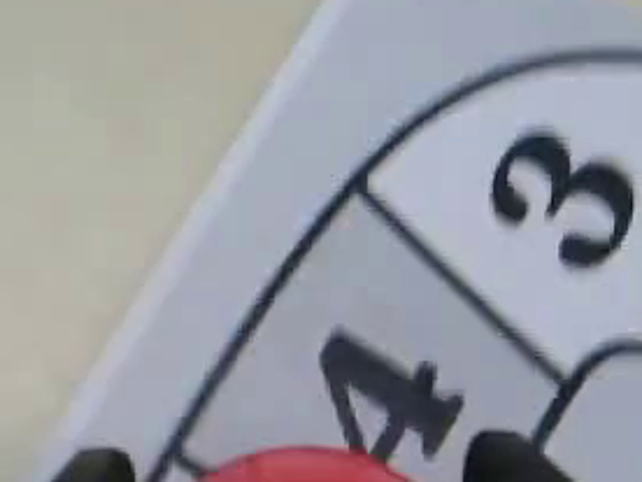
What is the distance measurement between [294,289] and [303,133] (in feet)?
0.088

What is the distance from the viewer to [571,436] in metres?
0.180

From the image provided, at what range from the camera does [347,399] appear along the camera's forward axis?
0.179m

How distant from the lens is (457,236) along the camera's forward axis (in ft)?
0.616

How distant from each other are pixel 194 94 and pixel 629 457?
91 millimetres

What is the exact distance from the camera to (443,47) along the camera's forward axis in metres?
0.197

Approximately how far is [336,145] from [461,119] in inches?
0.85

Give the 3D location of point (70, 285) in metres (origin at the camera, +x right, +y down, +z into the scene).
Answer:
(-0.040, 0.007, 0.182)

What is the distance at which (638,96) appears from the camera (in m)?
0.197

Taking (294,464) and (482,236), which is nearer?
(294,464)

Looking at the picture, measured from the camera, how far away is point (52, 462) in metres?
0.174

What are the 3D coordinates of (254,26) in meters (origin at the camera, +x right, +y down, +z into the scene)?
(-0.011, -0.037, 0.196)

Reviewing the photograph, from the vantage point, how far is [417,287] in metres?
0.185

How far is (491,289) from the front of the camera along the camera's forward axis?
186 mm

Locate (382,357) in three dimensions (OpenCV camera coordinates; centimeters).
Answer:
(1.0, 1.8, 18.1)

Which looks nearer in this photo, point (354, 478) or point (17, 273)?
point (354, 478)

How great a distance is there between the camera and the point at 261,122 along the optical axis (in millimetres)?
191

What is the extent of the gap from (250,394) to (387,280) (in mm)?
29

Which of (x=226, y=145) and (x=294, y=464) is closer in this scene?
(x=294, y=464)

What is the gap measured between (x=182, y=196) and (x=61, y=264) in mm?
22

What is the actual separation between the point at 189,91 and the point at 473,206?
51mm
